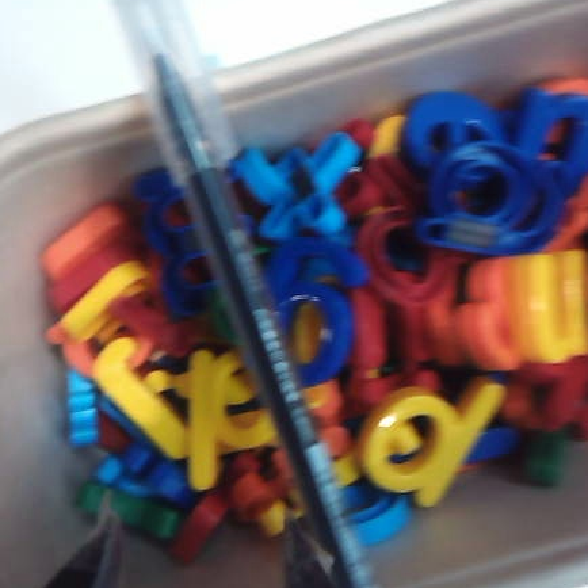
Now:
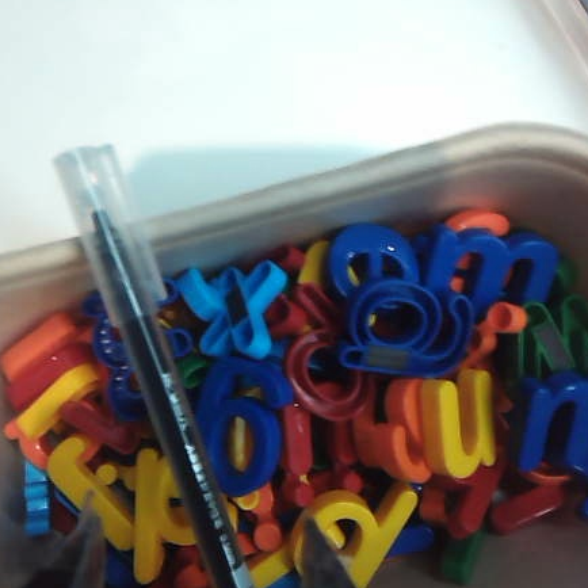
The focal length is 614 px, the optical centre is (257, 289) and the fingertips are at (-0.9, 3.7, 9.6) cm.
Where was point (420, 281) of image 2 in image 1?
[511, 145]
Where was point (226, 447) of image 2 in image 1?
[291, 340]
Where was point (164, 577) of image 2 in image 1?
[221, 486]
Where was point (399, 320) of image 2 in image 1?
[484, 196]
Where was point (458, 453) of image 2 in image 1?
[551, 336]
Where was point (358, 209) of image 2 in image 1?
[443, 64]
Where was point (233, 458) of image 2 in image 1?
[297, 351]
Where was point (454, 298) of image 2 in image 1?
[548, 165]
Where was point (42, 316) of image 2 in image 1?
[88, 205]
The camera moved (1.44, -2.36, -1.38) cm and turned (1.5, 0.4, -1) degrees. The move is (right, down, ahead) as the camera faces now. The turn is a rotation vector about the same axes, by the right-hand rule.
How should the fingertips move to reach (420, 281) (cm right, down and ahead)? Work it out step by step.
In image 1: (511, 145)
Lens distortion: small
Corrected for the turn = (511, 145) rotated by (-1.5, -0.4, 1) degrees = (507, 167)
Shift in y = 167 - 281 = -114 px
Pixels from centre = 167 - 289 = -122 px
Depth = (focal length * move down - pixels from centre * move ahead) / shift = (614 * (-2.36) - (-122) * (-1.38)) / (-114) = (-1449.04 - 168.36) / (-114) = -1617.4 / (-114) = 14.2 cm
Right of the camera = (x - centre x) * depth / focal length = (420 - 257) * 14.2 / 614 = 3.8 cm
Down from the camera = (y - centre y) * depth / focal length = (281 - 289) * 14.2 / 614 = -0.2 cm
Offset = (right, down, depth) - fingertips = (3.8, -0.2, 14.2) - (-0.9, 3.7, 9.6) = (4.7, -3.9, 4.6) cm
Between the fingers? no
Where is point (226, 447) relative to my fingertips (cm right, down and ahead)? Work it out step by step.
In image 1: (291, 340)
Lens distortion: small
Corrected for the turn = (291, 340) rotated by (-1.5, -0.4, 1) degrees = (286, 357)
Shift in y = 357 - 447 = -90 px
Pixels from centre = 357 - 289 = 68 px
Depth = (focal length * move down - pixels from centre * move ahead) / shift = (614 * (-2.36) - 68 * (-1.38)) / (-90) = (-1449.04 - (-93.84)) / (-90) = -1355.2 / (-90) = 15.1 cm
Right of the camera = (x - centre x) * depth / focal length = (226 - 257) * 15.1 / 614 = -0.8 cm
Down from the camera = (y - centre y) * depth / focal length = (447 - 289) * 15.1 / 614 = 3.9 cm
Offset = (right, down, depth) - fingertips = (-0.8, 3.9, 15.1) - (-0.9, 3.7, 9.6) = (0.1, 0.2, 5.5) cm
Between the fingers? no
